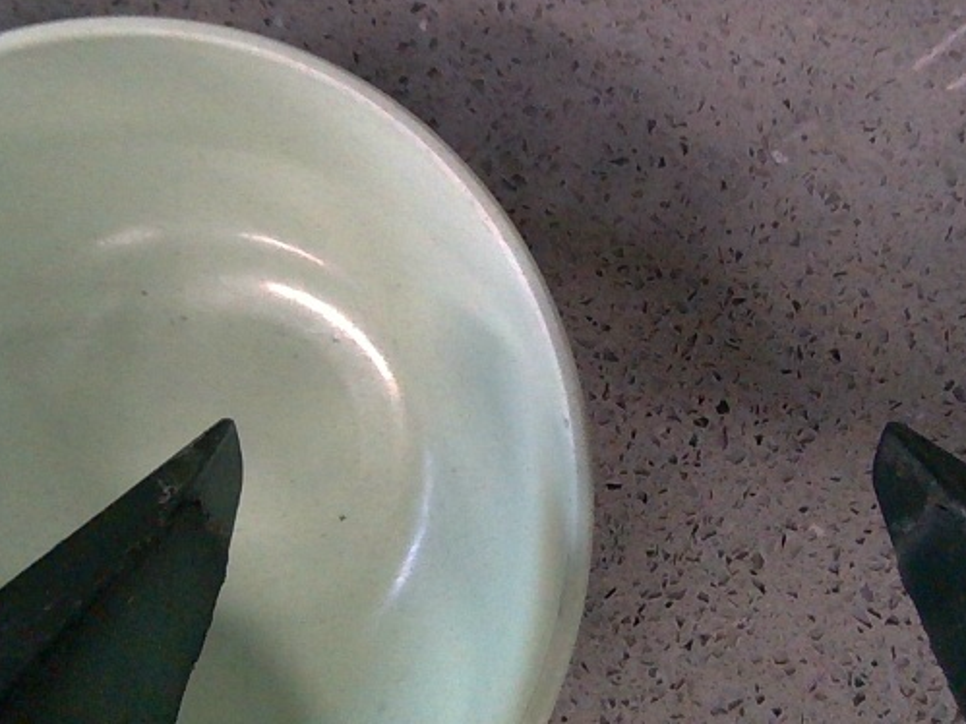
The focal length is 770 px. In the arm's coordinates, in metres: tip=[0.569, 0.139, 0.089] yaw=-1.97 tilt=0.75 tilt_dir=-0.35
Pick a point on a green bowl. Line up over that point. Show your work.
Green bowl: at (138, 229)
Spot straight below the gripper: (537, 441)
Gap right in the picture: about -0.075 m
Gap up in the picture: about 0.038 m
Picture right, in the arm's axes = (cos(yaw), sin(yaw)) = (cos(-1.97), sin(-1.97)) = (-0.389, -0.921)
Picture up, in the arm's axes = (-sin(yaw), cos(yaw)) = (0.921, -0.389)
Move = gap right * picture right + gap up * picture up = -0.075 * (-0.389, -0.921) + 0.038 * (0.921, -0.389) = (0.064, 0.054) m
Goal = tip + move = (0.569, 0.139) + (0.064, 0.054) = (0.633, 0.193) m
Length of the move = sqrt(0.064^2 + 0.054^2) = 0.084 m
Lined up already (within 0.02 m)? 0.084 >= 0.02, so no
